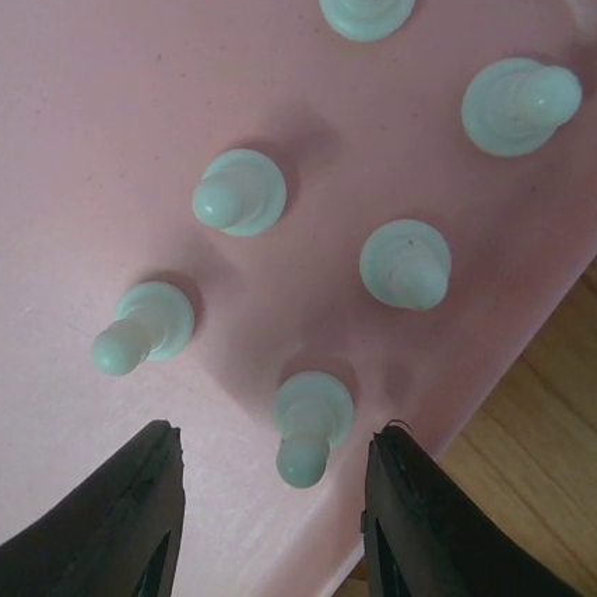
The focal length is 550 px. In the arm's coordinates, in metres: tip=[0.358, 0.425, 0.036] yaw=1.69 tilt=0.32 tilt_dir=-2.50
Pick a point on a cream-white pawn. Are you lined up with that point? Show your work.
Cream-white pawn: pixel (315, 404)
Where the gripper would land: (279, 454)
Offset right in the image ≈ 0.005 m
Offset up in the image ≈ 0.005 m
Image right, in the arm's axes = (cos(yaw), sin(yaw)) = (cos(1.69), sin(1.69)) = (-0.119, 0.993)
Image up, in the arm's axes = (-sin(yaw), cos(yaw)) = (-0.993, -0.119)
Move = offset right · image right + offset up · image up = 0.005 · (-0.119, 0.993) + 0.005 · (-0.993, -0.119) = (-0.006, 0.004) m
Goal = tip + move = (0.358, 0.425) + (-0.006, 0.004) = (0.352, 0.429) m
Distance to move = √((-0.006)² + 0.004²) = 0.007 m
Lined up (within 0.02 m)? 0.007 < 0.02, so yes
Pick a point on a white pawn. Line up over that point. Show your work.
White pawn: pixel (519, 99)
Where the gripper would land: (279, 454)
Offset right in the image ≈ 0.033 m
Offset up in the image ≈ 0.058 m
Image right, in the arm's axes = (cos(yaw), sin(yaw)) = (cos(1.69), sin(1.69)) = (-0.119, 0.993)
Image up, in the arm's axes = (-sin(yaw), cos(yaw)) = (-0.993, -0.119)
Move = offset right · image right + offset up · image up = 0.033 · (-0.119, 0.993) + 0.058 · (-0.993, -0.119) = (-0.062, 0.026) m
Goal = tip + move = (0.358, 0.425) + (-0.062, 0.026) = (0.296, 0.451) m
Distance to move = √((-0.062)² + 0.026²) = 0.067 m
Lined up already (within 0.02 m)? 0.067 ≥ 0.02, so no
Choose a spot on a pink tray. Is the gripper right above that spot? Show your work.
Pink tray: pixel (38, 87)
Where the gripper would land: (279, 454)
Offset right in the image ≈ -0.051 m
Offset up in the image ≈ 0.063 m
Image right, in the arm's axes = (cos(yaw), sin(yaw)) = (cos(1.69), sin(1.69)) = (-0.119, 0.993)
Image up, in the arm's axes = (-sin(yaw), cos(yaw)) = (-0.993, -0.119)
Move = offset right · image right + offset up · image up = -0.051 · (-0.119, 0.993) + 0.063 · (-0.993, -0.119) = (-0.056, -0.058) m
Goal = tip + move = (0.358, 0.425) + (-0.056, -0.058) = (0.302, 0.367) m
Distance to move = √((-0.056)² + (-0.058)²) = 0.081 m
Lined up (within 0.02 m)? 0.081 ≥ 0.02, so no
